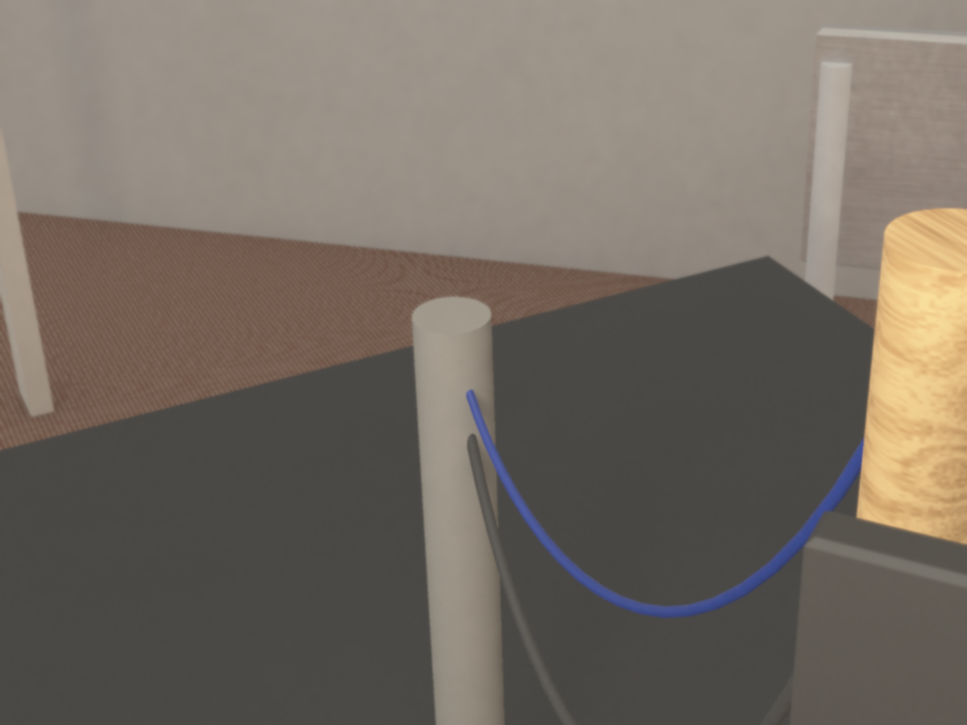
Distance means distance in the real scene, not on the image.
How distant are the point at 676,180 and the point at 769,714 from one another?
2471mm

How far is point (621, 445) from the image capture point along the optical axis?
1.02 meters

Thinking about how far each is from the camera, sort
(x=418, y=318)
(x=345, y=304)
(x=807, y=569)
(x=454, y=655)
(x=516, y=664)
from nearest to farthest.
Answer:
(x=807, y=569) < (x=418, y=318) < (x=454, y=655) < (x=516, y=664) < (x=345, y=304)

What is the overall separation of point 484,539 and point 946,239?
32.0cm

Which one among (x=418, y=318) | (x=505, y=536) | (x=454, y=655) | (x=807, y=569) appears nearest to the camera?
(x=807, y=569)

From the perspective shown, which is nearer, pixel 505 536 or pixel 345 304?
pixel 505 536

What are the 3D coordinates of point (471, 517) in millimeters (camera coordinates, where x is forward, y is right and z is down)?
(598, -4, 55)

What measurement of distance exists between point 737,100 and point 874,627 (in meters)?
2.61

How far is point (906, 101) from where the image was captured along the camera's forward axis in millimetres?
1502

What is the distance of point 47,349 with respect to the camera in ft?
9.14

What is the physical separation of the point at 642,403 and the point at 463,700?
45.2 centimetres

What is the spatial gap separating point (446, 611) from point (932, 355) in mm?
340

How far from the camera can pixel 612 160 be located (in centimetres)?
286.1

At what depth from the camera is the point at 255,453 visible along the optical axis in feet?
3.38

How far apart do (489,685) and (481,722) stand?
1.7 centimetres

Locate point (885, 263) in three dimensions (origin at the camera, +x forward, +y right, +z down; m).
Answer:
(0.311, 0.075, -0.018)

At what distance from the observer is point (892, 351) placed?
31.4 centimetres

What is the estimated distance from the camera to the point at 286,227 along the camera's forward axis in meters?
3.12

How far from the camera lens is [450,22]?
9.256 ft

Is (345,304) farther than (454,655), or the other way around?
(345,304)

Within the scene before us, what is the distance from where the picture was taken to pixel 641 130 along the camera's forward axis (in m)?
2.82

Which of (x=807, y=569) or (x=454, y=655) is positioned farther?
(x=454, y=655)

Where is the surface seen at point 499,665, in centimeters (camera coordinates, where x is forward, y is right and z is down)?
(64.1, 0.6, 11.6)
